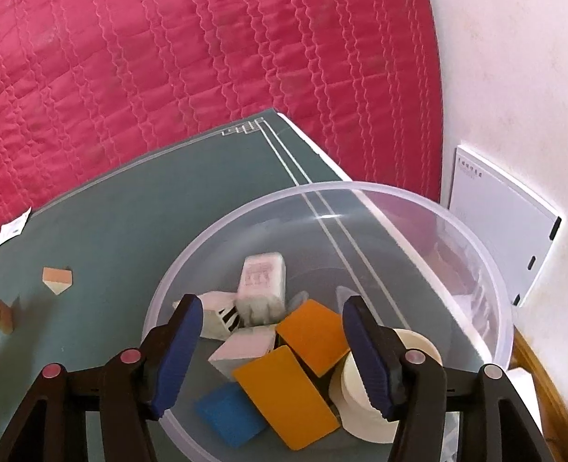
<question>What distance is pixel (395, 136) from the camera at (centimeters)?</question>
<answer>Depth: 70.0 centimeters.</answer>
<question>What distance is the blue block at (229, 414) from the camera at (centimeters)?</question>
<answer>Depth: 12.3 centimeters.</answer>
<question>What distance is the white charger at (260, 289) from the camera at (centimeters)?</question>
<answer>Depth: 17.1 centimeters.</answer>
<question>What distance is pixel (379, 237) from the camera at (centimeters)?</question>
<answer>Depth: 22.8 centimeters.</answer>
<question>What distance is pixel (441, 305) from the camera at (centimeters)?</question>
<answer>Depth: 16.8 centimeters.</answer>
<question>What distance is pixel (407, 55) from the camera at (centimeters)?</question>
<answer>Depth: 58.0 centimeters.</answer>
